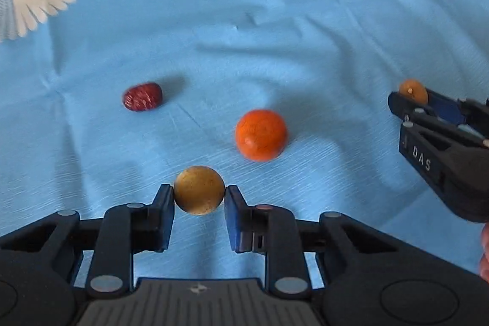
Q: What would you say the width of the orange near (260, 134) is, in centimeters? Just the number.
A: 3.7
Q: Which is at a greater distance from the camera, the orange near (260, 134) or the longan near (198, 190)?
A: orange
